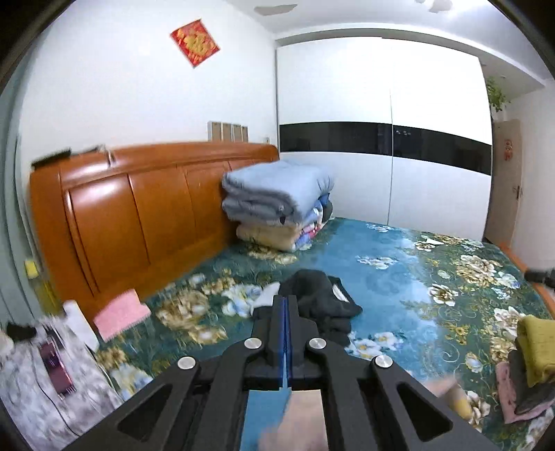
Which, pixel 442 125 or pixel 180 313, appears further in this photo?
pixel 442 125

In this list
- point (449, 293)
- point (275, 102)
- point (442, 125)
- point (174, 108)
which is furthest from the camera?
point (275, 102)

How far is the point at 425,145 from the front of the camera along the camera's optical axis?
137.6cm

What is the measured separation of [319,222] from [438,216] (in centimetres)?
115.0

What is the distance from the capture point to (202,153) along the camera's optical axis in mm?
999

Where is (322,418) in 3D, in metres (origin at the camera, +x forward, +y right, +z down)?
(0.346, 0.091, 0.384)

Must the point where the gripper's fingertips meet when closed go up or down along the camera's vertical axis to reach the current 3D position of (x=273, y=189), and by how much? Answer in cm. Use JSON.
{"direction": "up", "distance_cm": 29.2}

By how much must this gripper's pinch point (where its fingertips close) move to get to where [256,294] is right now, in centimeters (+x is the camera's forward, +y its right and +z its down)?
(69.7, -9.6, 16.7)

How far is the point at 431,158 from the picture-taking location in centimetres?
138.8

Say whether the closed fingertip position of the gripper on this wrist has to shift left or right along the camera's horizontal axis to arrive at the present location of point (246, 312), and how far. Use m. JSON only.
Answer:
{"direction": "left", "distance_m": 0.123}

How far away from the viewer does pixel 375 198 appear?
5.719 ft

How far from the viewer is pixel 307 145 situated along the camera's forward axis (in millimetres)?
1843

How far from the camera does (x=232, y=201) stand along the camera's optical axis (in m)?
1.109

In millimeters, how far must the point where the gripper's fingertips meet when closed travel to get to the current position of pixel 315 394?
439

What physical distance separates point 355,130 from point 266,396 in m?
1.930

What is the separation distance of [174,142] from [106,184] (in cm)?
52.1

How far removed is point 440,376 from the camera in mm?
378

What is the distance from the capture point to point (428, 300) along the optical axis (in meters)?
0.694

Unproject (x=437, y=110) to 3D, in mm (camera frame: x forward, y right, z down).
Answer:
(1193, 1361, -1159)

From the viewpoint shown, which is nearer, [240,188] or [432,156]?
[240,188]

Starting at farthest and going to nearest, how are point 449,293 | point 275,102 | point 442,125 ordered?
point 275,102
point 442,125
point 449,293

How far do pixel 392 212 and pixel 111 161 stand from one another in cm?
200.1

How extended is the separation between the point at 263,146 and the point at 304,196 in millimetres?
782

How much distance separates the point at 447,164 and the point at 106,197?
2274 mm

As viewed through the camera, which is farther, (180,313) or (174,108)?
(174,108)

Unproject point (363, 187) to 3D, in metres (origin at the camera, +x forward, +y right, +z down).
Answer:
(1.759, 0.736, -0.500)

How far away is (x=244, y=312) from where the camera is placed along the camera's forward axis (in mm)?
731
